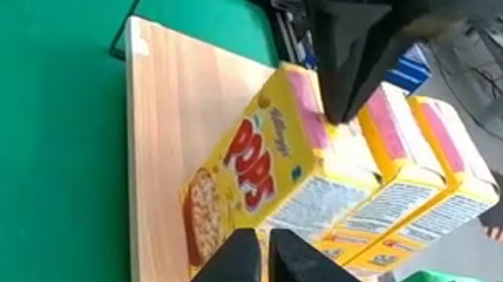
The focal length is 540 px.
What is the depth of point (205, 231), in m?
0.320
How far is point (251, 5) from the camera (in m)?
0.686
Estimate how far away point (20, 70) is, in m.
0.413
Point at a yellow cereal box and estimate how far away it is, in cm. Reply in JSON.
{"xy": [286, 175], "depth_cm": 26.5}
